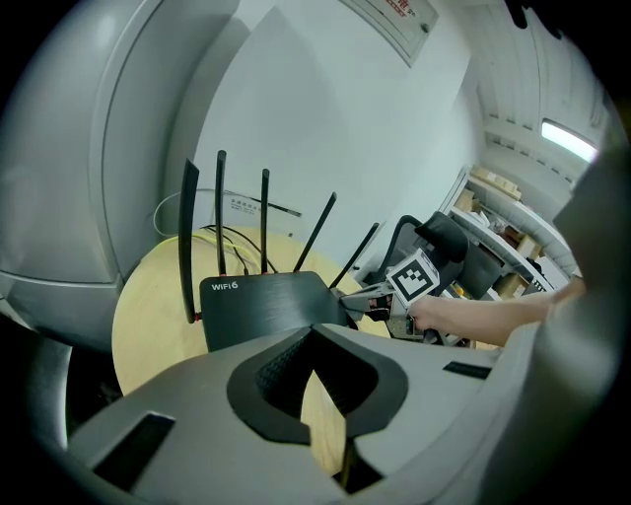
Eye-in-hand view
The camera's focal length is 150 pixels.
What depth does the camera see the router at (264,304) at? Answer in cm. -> 22.1
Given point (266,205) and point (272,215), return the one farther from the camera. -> point (272,215)
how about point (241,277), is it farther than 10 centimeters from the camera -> yes
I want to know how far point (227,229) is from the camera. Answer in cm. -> 39.4
